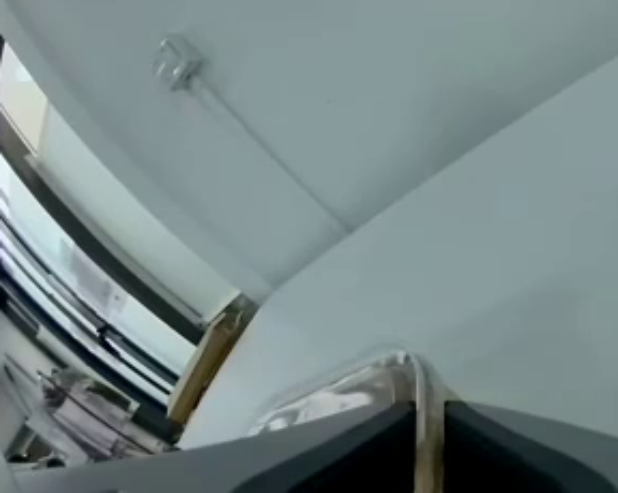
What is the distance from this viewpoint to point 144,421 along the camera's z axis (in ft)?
9.159

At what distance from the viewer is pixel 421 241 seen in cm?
37.8

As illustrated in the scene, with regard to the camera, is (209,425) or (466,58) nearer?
(466,58)

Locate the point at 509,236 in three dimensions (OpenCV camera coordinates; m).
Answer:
(0.170, -0.009, 0.240)

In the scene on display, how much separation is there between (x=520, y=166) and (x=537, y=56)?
0.285 m

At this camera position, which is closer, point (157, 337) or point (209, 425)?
point (209, 425)

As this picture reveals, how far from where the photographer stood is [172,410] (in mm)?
804

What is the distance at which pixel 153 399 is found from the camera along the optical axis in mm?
2824

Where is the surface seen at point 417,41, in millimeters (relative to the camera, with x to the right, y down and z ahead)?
(159, -349, 470)

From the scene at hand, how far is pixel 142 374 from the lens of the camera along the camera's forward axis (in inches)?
98.74

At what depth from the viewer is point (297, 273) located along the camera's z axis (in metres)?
0.862

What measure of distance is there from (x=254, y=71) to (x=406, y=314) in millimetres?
550

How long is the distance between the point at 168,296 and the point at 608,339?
191.0 centimetres

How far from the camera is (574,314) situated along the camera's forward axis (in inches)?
5.56

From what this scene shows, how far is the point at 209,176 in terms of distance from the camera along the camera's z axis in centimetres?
78.9

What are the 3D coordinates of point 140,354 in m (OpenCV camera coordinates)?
(-1.230, 0.744, 2.304)

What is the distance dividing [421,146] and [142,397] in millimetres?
3282

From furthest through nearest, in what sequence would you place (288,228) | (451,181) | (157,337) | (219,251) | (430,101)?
1. (157,337)
2. (219,251)
3. (288,228)
4. (430,101)
5. (451,181)

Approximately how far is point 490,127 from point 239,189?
0.561 meters

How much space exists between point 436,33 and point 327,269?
463 mm

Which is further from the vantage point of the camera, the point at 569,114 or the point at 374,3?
the point at 374,3

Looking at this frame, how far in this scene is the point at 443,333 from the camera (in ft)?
0.772

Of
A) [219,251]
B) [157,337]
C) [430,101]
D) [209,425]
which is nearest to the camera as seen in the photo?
[430,101]
